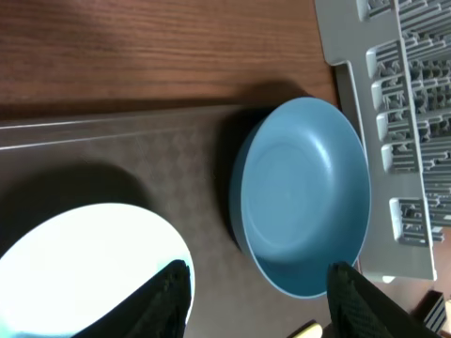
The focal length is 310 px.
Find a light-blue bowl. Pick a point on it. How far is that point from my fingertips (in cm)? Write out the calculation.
Where the fingertips would meet: pixel (254, 277), depth ≈ 9.5 cm
Light-blue bowl: pixel (300, 181), depth ≈ 36.7 cm
Ahead = object depth - fingertip depth = 36.7 - 9.5 = 27.2 cm
Right of the fingertips ≈ 5.2 cm
Down from the fingertips ≈ -1.9 cm
Distance = sqrt(ahead^2 + right^2 + down^2) = sqrt(27.2^2 + 5.2^2 + (-1.9)^2) = 27.8 cm
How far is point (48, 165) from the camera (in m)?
0.205
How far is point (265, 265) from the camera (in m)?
0.306
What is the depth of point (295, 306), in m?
0.354
